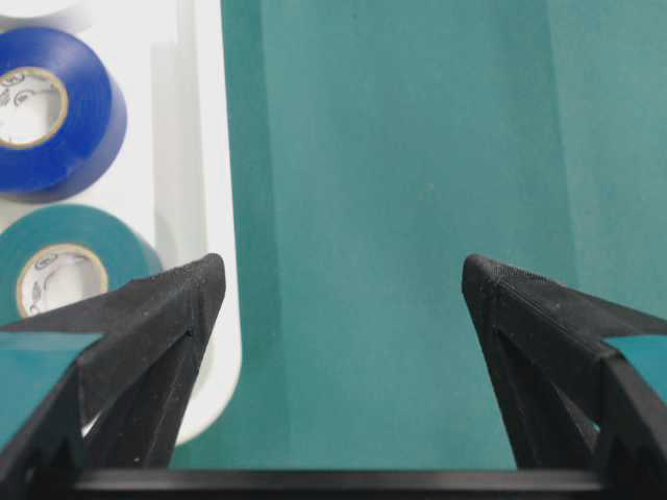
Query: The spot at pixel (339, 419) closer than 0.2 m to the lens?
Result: Nope.
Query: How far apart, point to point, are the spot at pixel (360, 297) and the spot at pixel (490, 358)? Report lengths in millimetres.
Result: 128 mm.
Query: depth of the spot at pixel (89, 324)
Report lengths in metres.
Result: 0.110 m.
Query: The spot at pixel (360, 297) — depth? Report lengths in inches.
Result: 10.7 in.
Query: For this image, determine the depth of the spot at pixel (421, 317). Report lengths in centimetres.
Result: 26.9 cm.
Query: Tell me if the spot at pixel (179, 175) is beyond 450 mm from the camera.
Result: Nope.
